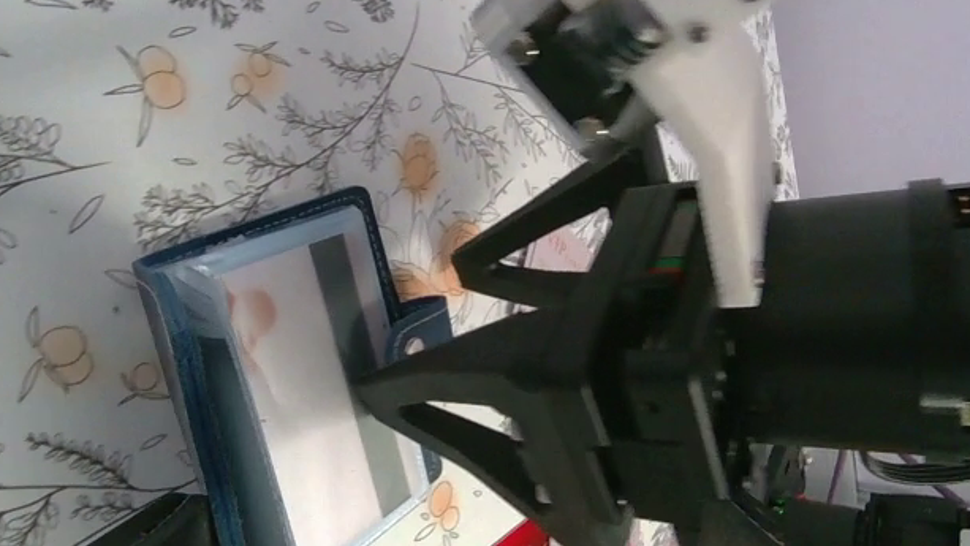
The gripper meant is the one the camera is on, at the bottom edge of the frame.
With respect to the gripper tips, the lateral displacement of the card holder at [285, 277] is five centimetres to the left.
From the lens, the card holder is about nineteen centimetres away.
